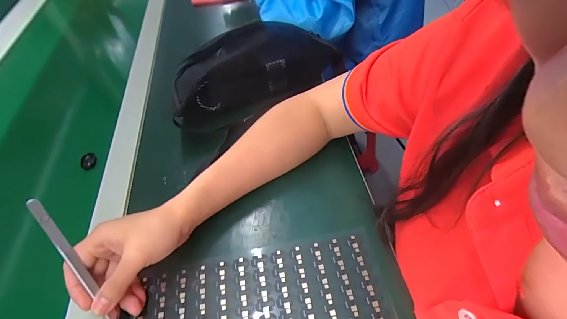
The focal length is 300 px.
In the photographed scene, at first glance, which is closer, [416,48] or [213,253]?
[416,48]

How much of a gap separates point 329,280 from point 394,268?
2.61 inches

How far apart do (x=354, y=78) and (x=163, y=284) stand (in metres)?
0.299

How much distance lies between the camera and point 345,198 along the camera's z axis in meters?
0.363

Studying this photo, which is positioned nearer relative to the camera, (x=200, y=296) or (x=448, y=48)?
(x=448, y=48)

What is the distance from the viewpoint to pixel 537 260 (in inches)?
6.93

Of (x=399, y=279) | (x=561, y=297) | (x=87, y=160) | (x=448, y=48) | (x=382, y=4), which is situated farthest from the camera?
(x=382, y=4)

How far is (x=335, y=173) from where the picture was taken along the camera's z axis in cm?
38.8

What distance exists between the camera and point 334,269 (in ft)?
1.033

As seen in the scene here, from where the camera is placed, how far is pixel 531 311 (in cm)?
17.8

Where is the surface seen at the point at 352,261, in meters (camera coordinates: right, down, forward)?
(0.073, 0.107, 0.318)

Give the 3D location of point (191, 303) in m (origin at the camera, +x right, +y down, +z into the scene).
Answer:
(-0.093, 0.146, 0.307)

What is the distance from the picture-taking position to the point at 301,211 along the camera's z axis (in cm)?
36.0

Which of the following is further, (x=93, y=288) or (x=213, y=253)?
(x=213, y=253)

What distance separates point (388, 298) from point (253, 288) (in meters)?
0.133

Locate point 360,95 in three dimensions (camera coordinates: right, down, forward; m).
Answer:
(0.080, -0.066, 0.314)

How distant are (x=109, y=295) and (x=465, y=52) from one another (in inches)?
13.92

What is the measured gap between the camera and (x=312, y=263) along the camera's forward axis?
1.053 feet

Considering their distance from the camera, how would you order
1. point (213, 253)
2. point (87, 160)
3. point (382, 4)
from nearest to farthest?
point (213, 253) → point (87, 160) → point (382, 4)

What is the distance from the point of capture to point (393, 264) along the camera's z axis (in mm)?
310

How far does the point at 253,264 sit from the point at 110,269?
14.4cm

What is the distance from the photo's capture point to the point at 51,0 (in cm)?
97.1
